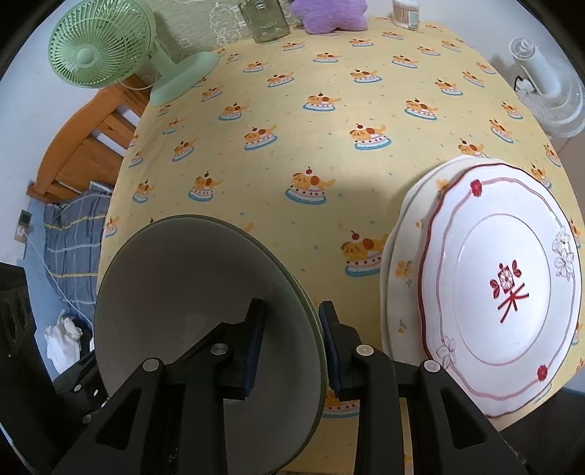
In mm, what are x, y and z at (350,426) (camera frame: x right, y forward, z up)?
(48, 135, -141)

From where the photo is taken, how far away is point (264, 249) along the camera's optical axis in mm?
81

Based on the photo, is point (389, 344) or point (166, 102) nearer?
point (389, 344)

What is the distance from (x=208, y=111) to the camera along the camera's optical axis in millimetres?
266

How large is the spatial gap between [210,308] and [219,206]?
0.12 m

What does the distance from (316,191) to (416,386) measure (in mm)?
167

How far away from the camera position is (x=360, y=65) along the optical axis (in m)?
0.22

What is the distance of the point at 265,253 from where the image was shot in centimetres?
8.0

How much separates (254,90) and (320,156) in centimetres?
16.4

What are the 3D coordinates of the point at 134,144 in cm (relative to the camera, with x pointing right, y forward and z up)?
(-29.0, 30.7, 19.6)

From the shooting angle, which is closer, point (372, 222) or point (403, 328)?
point (403, 328)

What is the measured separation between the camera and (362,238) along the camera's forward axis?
0.17m

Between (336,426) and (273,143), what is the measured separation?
27.2 cm

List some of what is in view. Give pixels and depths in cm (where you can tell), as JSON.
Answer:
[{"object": "grey bowls", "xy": [205, 329]}, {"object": "worktop", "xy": [329, 146], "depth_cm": 20.0}]

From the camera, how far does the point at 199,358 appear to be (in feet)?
0.23

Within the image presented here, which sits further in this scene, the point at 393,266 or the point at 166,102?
the point at 166,102

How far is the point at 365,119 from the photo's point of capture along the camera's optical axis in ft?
0.65

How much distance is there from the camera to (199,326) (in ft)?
0.44
